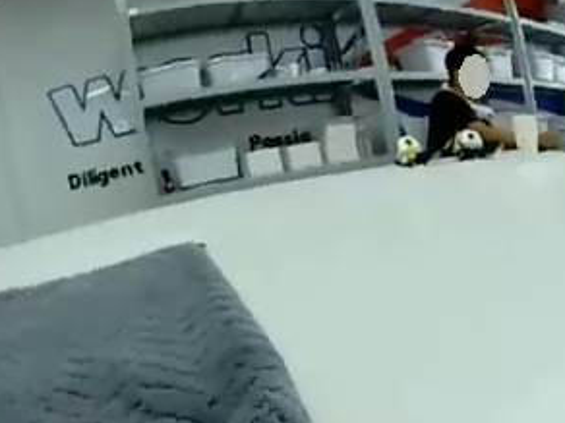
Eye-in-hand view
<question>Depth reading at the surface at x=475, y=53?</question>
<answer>190 centimeters</answer>
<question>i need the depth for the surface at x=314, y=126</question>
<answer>303 centimeters</answer>
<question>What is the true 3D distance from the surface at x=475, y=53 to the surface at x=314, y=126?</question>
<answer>139 centimeters</answer>
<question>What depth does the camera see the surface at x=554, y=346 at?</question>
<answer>16 centimeters</answer>
